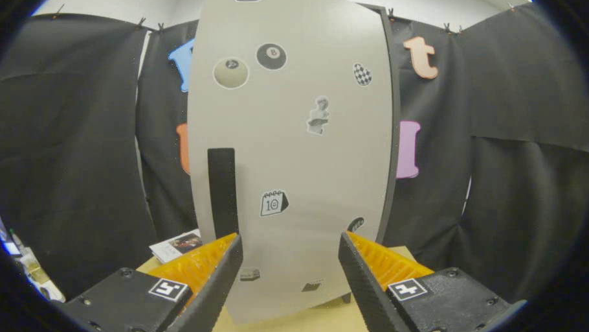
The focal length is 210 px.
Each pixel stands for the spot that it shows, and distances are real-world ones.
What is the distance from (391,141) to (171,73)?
3.581ft

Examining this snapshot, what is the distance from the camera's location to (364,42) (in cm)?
30.5

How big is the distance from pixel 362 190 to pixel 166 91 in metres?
1.057

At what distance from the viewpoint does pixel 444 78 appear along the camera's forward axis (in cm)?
82.2

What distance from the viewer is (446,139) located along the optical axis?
0.883 metres

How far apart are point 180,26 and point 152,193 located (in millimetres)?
1126

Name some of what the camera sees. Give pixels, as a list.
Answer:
- shut cabinet door (292,146)

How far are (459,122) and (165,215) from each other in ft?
5.696

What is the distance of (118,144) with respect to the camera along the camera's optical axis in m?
0.769

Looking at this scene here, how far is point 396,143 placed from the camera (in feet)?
1.251

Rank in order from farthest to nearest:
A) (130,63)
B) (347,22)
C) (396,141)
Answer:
(130,63) → (396,141) → (347,22)

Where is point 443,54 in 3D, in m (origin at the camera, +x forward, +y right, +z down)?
(0.792, 0.889, -0.723)

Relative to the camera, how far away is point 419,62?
32.54 inches

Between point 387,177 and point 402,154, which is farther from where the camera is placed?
point 402,154

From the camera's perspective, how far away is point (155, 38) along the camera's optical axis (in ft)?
2.629

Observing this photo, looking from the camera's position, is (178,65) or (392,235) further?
(392,235)

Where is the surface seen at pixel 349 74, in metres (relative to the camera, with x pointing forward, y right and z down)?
(0.301, 0.092, -0.168)

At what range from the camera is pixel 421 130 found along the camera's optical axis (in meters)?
0.891
